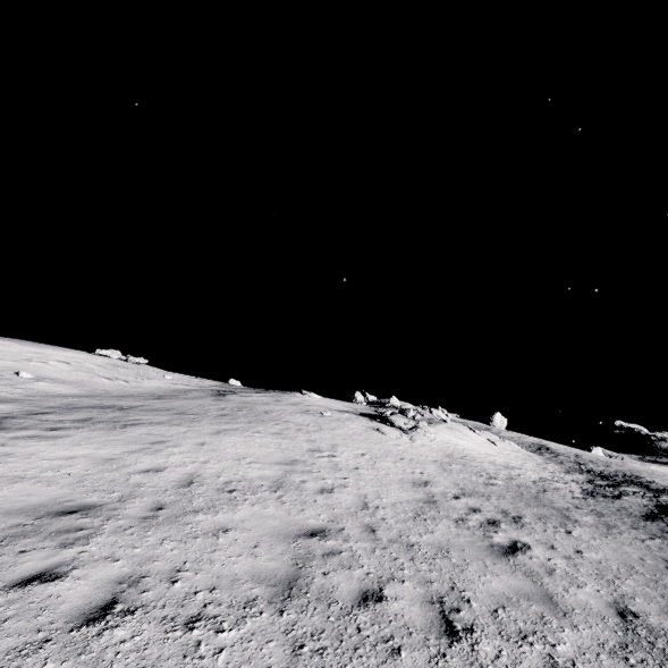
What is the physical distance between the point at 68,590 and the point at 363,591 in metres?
3.69

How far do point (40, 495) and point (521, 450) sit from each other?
81.3ft

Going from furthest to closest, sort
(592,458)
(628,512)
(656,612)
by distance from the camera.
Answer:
(592,458)
(628,512)
(656,612)

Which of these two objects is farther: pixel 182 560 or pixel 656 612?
pixel 656 612

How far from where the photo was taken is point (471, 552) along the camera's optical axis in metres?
6.89

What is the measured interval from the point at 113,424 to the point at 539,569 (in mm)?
11960

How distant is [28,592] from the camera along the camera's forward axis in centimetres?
395

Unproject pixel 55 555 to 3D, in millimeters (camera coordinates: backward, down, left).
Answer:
(-4703, 2991, 3748)

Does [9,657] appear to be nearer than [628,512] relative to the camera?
Yes

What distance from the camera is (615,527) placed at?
1016 centimetres

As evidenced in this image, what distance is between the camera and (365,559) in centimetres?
595

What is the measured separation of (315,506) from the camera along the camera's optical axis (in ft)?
26.2

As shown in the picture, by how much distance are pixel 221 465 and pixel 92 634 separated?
5870 mm

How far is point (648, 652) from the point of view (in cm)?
466

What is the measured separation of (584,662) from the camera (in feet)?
14.0

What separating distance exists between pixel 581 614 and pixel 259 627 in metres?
4.81

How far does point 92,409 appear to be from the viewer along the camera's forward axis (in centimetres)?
1294

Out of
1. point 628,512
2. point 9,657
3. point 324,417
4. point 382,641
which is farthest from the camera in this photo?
point 324,417

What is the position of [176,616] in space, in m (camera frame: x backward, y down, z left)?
(-3.94, 3.19, 1.78)

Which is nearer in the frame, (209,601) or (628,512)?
(209,601)

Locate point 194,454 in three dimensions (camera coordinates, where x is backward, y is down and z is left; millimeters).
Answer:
(-9779, 3351, 3841)

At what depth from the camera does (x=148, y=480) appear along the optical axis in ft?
25.5

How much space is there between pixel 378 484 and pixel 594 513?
7.40 metres
